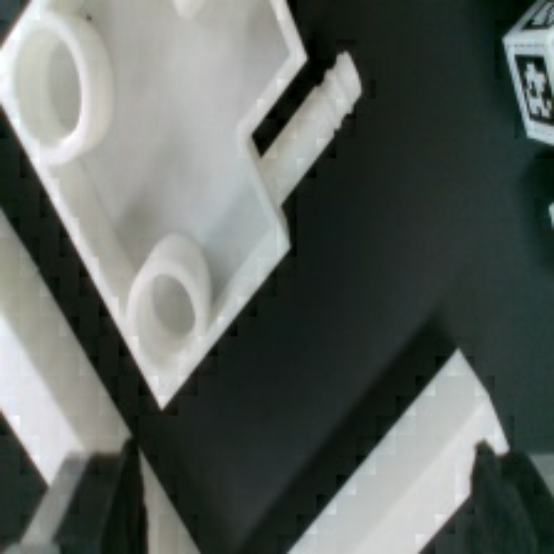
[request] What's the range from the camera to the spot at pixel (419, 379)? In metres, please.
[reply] ~0.209 metres.
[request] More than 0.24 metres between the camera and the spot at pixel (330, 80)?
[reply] No.
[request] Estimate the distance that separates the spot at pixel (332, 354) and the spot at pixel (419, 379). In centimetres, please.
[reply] ~4.8 centimetres.
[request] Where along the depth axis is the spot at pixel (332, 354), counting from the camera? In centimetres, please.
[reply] ~20.5 centimetres.
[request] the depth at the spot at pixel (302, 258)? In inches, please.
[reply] ~7.7 inches.
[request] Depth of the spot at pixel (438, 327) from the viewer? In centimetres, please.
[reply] ~20.5 centimetres.
